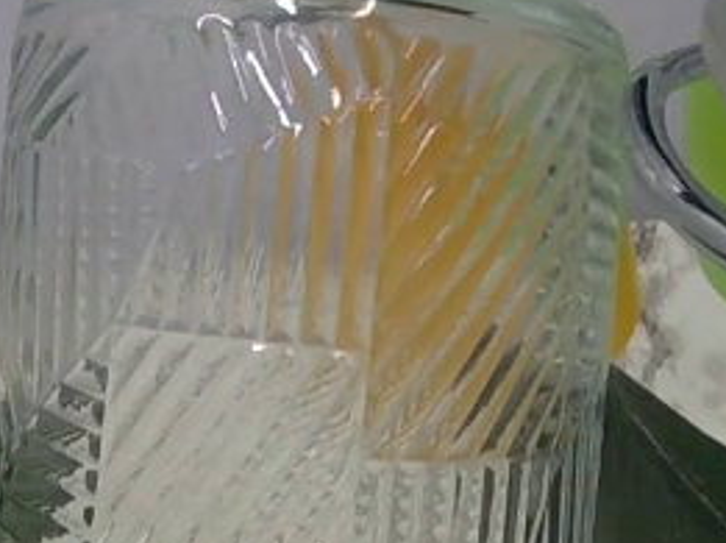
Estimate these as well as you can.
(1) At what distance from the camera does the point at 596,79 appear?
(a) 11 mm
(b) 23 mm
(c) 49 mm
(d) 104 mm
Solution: (d) 104 mm
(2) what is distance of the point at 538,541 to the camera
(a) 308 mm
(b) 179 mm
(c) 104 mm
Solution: (c) 104 mm
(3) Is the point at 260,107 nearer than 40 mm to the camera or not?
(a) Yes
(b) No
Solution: (b) No
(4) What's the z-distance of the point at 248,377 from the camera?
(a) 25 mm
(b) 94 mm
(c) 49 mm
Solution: (b) 94 mm
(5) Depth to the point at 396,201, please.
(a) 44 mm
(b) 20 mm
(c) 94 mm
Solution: (c) 94 mm
